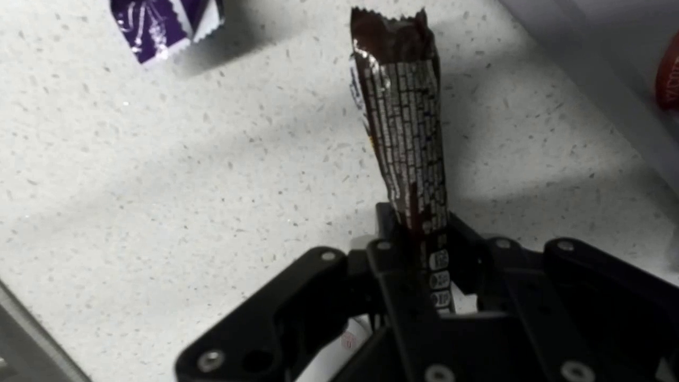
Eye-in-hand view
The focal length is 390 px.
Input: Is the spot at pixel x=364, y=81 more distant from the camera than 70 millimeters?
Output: yes
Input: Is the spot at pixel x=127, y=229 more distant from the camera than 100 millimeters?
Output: yes
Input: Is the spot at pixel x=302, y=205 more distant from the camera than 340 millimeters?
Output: no
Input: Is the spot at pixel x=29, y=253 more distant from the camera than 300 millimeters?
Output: no
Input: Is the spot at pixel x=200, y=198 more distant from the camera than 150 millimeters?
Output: yes
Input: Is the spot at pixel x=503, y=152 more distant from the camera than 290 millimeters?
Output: no
